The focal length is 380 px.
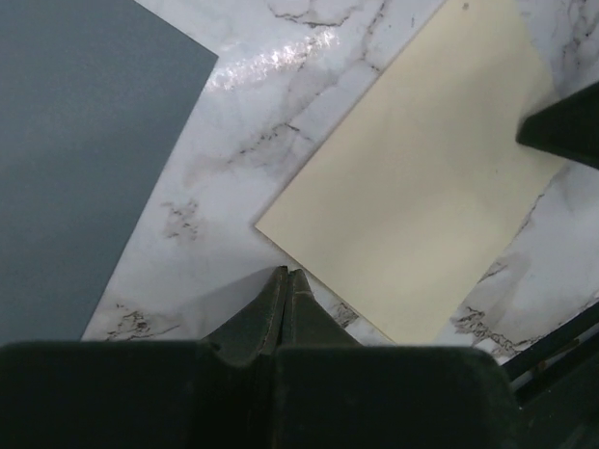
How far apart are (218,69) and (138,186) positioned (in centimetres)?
4.9

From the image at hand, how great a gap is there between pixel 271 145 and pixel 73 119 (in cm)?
6.5

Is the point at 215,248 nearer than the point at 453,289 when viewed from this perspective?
Yes

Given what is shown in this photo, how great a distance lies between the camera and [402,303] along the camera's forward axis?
0.568 ft

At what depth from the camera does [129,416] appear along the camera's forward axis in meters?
0.030

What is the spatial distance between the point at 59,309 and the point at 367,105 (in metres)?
0.136

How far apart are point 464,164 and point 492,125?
0.076ft

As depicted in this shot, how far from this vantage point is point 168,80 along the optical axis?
5.02 inches

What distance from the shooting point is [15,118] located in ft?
0.377

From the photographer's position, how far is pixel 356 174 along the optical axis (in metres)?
0.156

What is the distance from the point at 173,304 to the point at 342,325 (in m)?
0.073

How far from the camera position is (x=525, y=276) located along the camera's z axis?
7.76 inches

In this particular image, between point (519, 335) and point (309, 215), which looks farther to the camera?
point (519, 335)

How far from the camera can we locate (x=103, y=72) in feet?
0.396

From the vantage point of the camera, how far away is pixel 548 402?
0.224m

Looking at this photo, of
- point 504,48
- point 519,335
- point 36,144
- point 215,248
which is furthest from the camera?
point 519,335

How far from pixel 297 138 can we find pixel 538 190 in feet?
0.433

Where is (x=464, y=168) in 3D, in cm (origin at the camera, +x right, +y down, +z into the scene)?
(7.6, -2.6, 17.2)

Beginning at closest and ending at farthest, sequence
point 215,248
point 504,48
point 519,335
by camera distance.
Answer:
point 215,248
point 504,48
point 519,335

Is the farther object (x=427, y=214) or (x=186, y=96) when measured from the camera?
(x=427, y=214)

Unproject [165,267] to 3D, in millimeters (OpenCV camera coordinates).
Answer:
(-49, 16, 138)

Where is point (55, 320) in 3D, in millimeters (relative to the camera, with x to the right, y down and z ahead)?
(-83, 33, 128)

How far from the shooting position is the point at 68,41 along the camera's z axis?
0.382 feet
